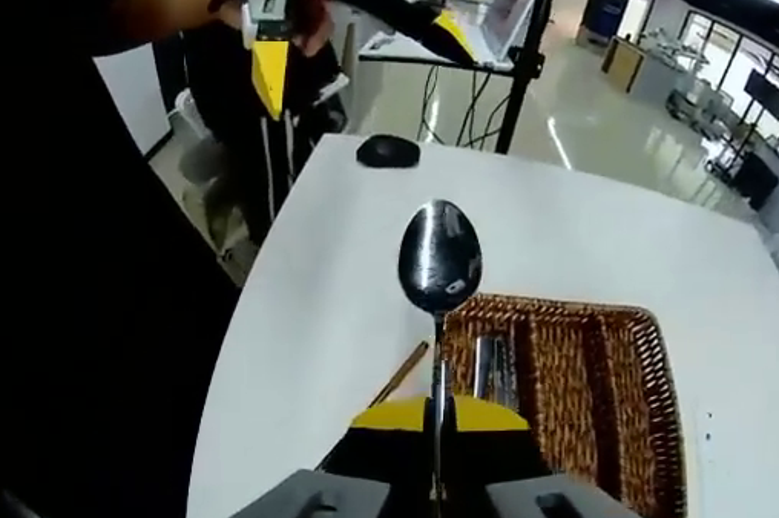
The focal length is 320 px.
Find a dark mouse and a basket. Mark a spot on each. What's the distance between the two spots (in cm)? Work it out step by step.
Dark mouse: at (384, 150), depth ≈ 48.0 cm
Basket: at (592, 368), depth ≈ 30.3 cm
Difference across the image ≈ 37.6 cm
Depth difference = 48.0 - 30.3 = 17.7 cm
Straight-line distance = √(difference across the image² + depth difference²) = √(37.6² + 17.7²) = 41.6 cm
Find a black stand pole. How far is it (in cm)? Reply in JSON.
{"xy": [528, 63], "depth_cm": 60.7}
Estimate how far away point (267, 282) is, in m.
0.333
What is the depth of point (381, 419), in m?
0.092
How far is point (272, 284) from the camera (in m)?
0.333
